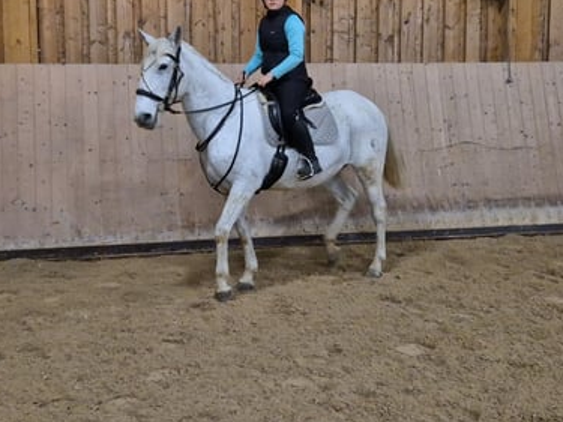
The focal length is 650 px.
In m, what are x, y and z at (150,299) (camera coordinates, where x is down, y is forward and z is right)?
(0.54, 3.97, -0.81)

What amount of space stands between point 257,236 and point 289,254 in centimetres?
41

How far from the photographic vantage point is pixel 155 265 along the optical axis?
15.7ft

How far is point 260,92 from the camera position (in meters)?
4.20

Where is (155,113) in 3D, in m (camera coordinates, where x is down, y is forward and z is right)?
(-0.57, 3.69, -0.74)

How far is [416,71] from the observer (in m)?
5.91

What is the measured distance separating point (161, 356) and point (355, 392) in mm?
946

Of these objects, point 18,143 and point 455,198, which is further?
point 455,198

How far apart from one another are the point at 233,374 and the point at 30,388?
88 cm

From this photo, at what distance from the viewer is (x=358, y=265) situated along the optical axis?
4.86 m

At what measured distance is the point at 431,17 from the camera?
667 centimetres

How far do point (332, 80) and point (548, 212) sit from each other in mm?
2282

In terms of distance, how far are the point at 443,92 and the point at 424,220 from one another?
3.91ft

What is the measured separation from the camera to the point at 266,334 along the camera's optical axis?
11.3 ft

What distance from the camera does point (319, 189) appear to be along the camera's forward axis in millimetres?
5520

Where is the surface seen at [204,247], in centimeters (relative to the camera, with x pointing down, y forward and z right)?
(29, 526, -63)

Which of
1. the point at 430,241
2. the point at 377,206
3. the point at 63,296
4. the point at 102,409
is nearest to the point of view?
the point at 102,409

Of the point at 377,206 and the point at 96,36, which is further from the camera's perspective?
the point at 96,36

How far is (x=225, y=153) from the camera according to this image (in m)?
4.00

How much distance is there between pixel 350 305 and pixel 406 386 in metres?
1.08

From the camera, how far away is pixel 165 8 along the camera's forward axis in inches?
233

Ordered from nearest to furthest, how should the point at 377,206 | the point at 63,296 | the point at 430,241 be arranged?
1. the point at 63,296
2. the point at 377,206
3. the point at 430,241
